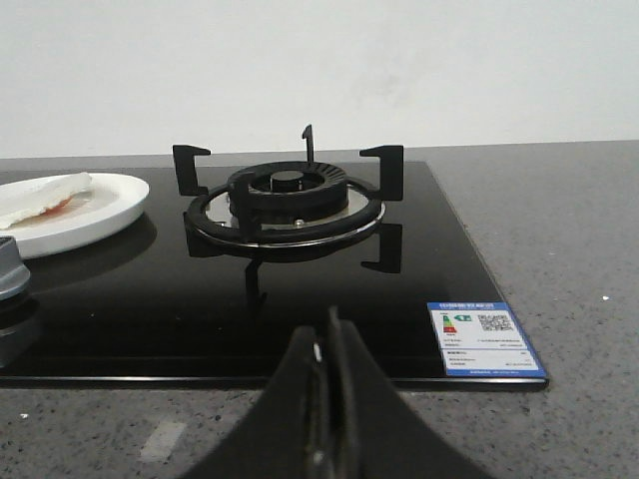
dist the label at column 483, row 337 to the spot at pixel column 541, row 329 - 4 centimetres
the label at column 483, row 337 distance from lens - 27 centimetres
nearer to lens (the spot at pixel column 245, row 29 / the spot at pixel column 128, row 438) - The spot at pixel column 128, row 438
